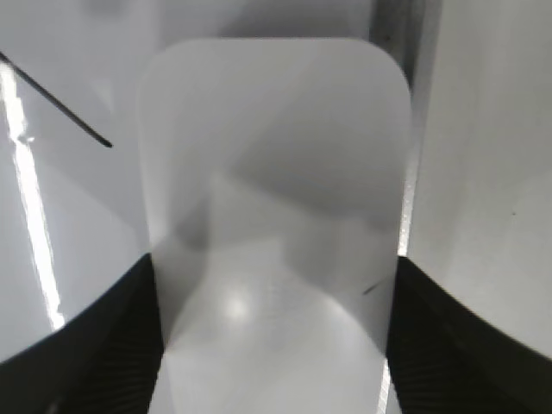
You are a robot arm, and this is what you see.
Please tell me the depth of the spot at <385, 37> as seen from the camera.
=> 0.118 metres.
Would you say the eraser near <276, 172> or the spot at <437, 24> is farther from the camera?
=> The spot at <437, 24>.
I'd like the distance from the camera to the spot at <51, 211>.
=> 0.141 metres.
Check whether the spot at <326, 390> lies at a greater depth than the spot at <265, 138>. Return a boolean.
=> True
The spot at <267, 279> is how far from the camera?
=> 0.102 metres.
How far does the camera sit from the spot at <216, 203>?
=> 0.097 metres.
